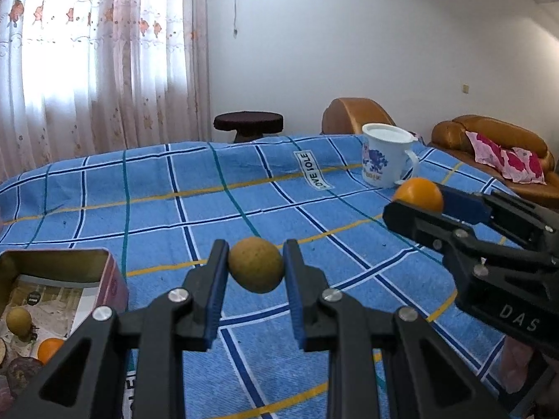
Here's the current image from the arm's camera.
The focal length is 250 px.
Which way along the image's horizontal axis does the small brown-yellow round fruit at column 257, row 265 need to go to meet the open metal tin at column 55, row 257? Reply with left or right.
left

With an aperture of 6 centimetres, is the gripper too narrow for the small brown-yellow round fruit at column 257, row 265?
No

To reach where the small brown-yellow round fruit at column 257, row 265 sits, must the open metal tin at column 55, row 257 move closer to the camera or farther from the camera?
closer

